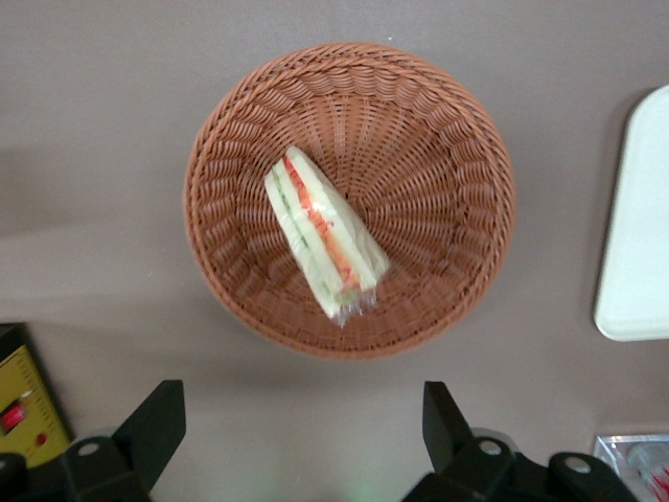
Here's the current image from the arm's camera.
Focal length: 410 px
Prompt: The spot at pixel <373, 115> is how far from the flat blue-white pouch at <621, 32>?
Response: Not found

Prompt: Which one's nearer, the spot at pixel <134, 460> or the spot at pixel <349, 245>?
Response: The spot at pixel <134, 460>

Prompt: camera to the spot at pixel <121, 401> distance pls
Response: 52.5 cm

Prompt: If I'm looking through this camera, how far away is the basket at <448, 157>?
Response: 37.7 cm

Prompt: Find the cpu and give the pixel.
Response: Cpu not found

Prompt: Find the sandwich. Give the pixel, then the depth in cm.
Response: <324, 235>, 32.3 cm

